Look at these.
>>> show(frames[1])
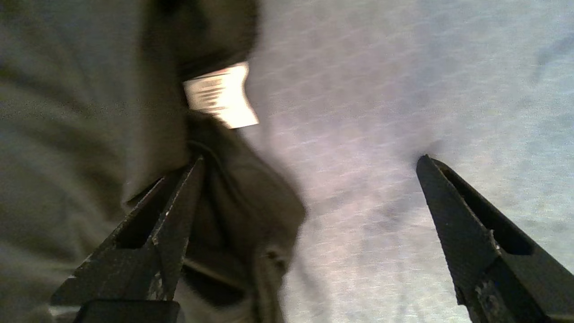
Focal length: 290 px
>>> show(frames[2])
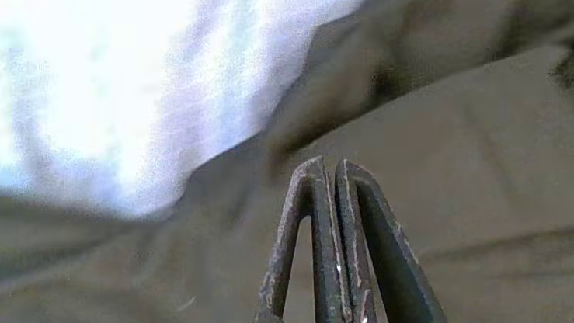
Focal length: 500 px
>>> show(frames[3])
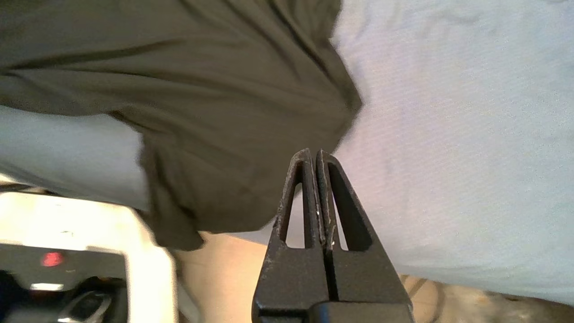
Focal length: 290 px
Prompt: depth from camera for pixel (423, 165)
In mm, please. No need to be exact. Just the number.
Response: 399

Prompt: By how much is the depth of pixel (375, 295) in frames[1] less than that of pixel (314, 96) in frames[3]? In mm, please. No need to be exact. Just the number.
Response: 203

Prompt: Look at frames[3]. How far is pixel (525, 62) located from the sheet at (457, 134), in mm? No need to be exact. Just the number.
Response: 166

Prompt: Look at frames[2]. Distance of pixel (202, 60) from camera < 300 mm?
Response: yes

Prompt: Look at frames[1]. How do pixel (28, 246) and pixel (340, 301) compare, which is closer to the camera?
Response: pixel (28, 246)

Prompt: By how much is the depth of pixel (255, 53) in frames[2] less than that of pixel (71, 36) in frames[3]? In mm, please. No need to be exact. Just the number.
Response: 111

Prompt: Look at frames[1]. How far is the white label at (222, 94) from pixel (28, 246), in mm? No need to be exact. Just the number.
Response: 114

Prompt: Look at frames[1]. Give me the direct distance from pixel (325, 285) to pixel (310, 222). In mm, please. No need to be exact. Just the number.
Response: 40

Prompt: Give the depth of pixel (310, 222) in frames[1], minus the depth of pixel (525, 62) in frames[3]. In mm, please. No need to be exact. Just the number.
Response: -295

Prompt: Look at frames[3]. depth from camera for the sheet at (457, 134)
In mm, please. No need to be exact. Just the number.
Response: 417

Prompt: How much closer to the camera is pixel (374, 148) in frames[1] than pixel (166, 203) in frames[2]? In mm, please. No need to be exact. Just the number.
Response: 75

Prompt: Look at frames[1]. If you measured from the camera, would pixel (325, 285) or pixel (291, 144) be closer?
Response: pixel (291, 144)

